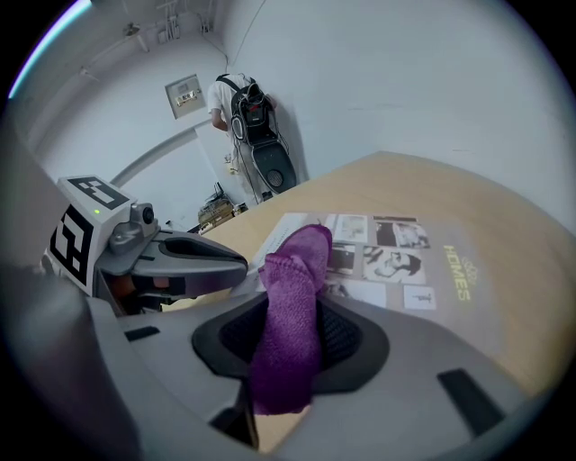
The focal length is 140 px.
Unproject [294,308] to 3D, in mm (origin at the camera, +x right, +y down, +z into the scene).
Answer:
(3, 51, 77)

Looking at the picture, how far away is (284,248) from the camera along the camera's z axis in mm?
128

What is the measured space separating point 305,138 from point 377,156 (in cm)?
71.4

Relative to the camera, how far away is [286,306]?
0.257ft

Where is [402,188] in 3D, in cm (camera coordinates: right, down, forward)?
(27.7, -9.4, 27.1)

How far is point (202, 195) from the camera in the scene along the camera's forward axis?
1971mm

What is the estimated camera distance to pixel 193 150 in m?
1.65

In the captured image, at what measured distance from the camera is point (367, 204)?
0.26m

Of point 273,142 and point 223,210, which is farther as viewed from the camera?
point 223,210

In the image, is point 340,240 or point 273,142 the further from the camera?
point 273,142

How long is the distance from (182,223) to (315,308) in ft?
8.76

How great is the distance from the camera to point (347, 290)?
0.383 ft

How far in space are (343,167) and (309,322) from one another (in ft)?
1.72

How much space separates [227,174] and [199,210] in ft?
2.53

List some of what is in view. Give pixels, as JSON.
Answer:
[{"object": "purple cloth", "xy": [299, 257]}]

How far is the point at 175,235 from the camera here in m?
0.12

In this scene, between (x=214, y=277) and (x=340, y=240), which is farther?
(x=340, y=240)

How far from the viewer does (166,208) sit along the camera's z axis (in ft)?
5.79
